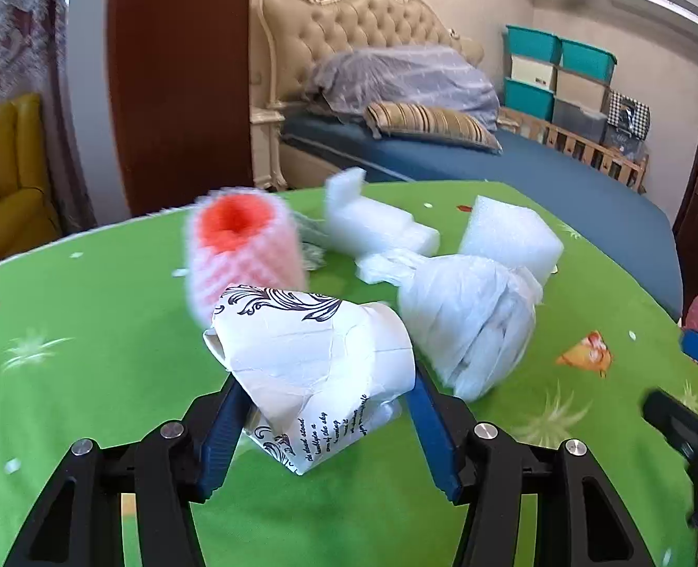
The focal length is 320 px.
**Would point (168, 221) be farther from the viewpoint than point (185, 455)?
1: Yes
2: No**
1

**Length of the straight line joining point (365, 419) and point (185, 455)?
1: 13 cm
2: 6 cm
3: 26 cm
4: 3 cm**
2

**Depth of point (164, 452) from the viewer?
1: 9 cm
2: 4 cm
3: 6 cm**
3

**Camera-to-point (365, 419) range?
1: 10 cm
2: 6 cm**
1

